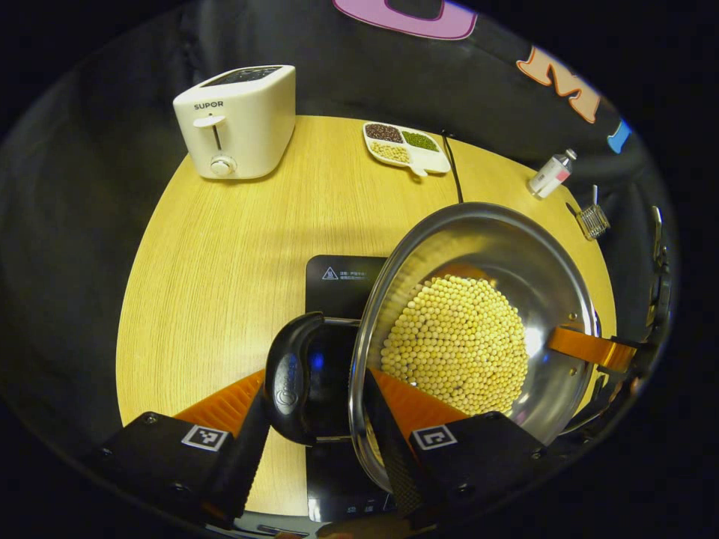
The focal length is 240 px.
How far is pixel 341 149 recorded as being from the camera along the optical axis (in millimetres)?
360

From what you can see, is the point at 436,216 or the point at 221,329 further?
the point at 221,329

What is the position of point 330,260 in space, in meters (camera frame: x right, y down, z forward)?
(-0.025, -0.009, 0.210)

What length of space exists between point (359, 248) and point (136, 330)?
0.935 feet

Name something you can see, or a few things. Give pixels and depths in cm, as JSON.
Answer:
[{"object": "black induction cooktop", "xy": [340, 278], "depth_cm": 20.5}, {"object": "white toaster", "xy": [237, 120], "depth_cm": 18.2}, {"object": "steel pot", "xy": [499, 247], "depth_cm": 20.0}]

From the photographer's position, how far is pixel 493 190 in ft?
1.359

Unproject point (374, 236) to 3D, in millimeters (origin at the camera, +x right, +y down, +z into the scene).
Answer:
(19, -45, 292)

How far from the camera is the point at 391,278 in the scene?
0.127 meters

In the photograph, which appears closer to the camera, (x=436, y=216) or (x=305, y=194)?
(x=436, y=216)

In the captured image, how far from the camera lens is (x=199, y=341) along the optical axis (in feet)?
0.623

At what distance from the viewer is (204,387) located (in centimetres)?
17.1

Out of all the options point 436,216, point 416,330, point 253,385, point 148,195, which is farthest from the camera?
point 148,195

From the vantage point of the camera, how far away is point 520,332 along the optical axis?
210 millimetres

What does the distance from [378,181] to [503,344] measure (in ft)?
0.974

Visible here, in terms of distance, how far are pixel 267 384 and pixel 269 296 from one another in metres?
0.146

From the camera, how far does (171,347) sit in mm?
177

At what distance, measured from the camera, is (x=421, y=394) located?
104mm

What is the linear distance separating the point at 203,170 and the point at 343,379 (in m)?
0.321
